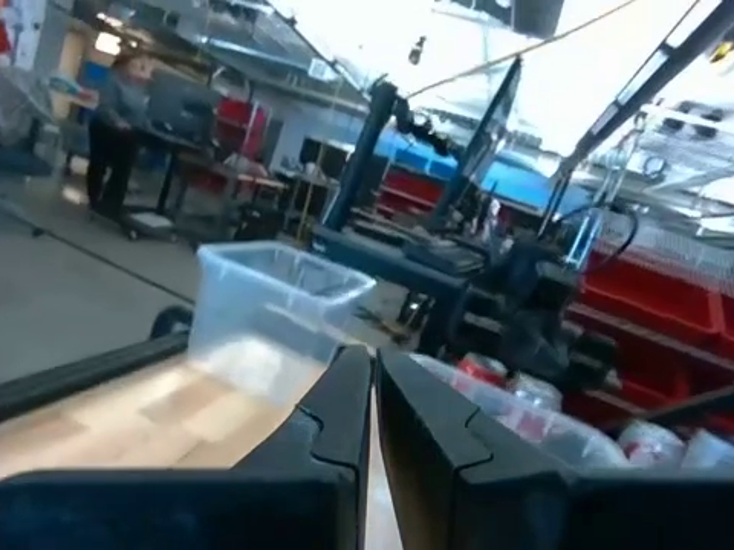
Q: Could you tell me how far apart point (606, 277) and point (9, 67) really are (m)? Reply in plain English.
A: roughly 4.15 m
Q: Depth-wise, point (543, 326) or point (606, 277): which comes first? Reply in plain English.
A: Should be point (543, 326).
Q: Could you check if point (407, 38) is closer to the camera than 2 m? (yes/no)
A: No.
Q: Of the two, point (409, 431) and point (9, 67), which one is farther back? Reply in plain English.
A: Point (9, 67) sits farther back.
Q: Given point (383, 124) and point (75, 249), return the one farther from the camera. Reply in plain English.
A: Point (75, 249) is more distant.
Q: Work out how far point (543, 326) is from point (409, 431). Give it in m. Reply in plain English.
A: ~0.55 m
